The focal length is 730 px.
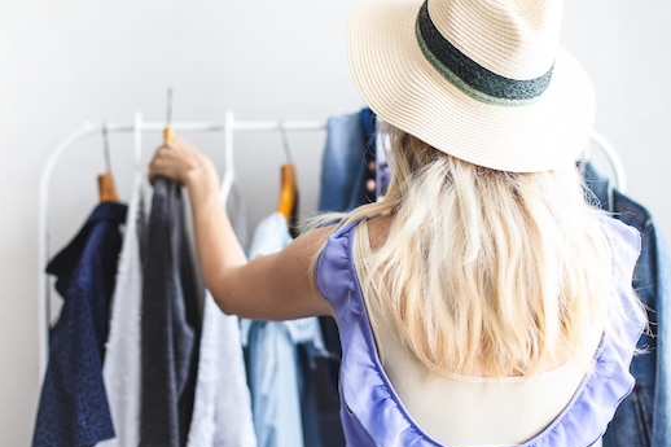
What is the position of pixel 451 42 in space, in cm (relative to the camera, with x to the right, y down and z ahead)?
(13, -20, 79)

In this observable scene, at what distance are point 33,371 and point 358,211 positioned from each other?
3.90 ft

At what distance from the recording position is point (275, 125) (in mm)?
1448

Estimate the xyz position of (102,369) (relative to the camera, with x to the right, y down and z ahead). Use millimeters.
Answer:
(-416, 262, 1295)

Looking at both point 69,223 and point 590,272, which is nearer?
point 590,272

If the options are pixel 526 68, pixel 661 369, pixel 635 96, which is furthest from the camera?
pixel 635 96

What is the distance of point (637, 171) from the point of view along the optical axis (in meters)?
1.70

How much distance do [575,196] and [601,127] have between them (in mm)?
942

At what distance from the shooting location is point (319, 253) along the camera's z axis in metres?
0.89

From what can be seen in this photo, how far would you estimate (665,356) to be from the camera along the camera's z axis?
3.95ft

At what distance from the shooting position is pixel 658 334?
1.21 m

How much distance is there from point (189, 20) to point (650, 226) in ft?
3.52

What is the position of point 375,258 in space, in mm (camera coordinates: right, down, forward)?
(44, 39, 815)

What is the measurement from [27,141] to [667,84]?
1.48m

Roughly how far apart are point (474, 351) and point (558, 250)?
0.48 feet

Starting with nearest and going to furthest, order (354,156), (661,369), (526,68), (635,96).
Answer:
(526,68) → (661,369) → (354,156) → (635,96)

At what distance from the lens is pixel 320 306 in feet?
3.14

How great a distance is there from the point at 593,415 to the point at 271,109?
3.45ft

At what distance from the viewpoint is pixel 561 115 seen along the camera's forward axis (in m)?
0.86

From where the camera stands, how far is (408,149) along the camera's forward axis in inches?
34.2

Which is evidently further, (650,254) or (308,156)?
(308,156)

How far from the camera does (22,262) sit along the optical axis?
1696 mm

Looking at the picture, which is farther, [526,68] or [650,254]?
[650,254]
